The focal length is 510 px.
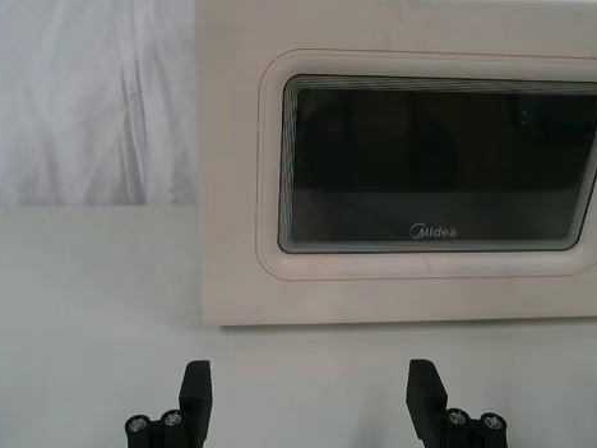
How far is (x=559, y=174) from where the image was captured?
35.6 centimetres

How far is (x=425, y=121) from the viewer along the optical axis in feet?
1.095

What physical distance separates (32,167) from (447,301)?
563 mm

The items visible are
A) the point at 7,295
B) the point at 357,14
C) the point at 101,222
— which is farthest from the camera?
the point at 101,222

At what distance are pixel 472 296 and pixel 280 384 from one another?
16.1cm

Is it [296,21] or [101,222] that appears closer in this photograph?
[296,21]

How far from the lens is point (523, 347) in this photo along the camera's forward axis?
40.6 cm

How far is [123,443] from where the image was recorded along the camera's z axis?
32.1cm

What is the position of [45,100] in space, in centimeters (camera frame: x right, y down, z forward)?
(-32.8, -16.1, 63.5)

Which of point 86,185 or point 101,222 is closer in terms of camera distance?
point 101,222

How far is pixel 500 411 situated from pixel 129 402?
25.3 centimetres

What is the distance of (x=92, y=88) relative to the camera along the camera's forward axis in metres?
0.635

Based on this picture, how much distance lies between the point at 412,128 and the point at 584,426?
226 millimetres

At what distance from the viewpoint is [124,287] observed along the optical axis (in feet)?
1.555

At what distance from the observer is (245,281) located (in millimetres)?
381

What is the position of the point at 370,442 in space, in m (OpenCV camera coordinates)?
(0.045, 0.138, 0.326)

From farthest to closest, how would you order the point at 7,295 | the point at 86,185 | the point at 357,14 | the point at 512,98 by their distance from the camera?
the point at 86,185
the point at 7,295
the point at 512,98
the point at 357,14

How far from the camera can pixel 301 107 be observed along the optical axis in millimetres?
325

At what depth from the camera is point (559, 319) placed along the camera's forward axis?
0.436 meters

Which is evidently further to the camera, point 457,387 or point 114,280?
point 114,280

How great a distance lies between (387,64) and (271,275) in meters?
0.170

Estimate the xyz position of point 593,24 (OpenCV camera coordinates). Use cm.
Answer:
(18.0, -12.2, 30.8)

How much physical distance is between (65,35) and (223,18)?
41.4cm
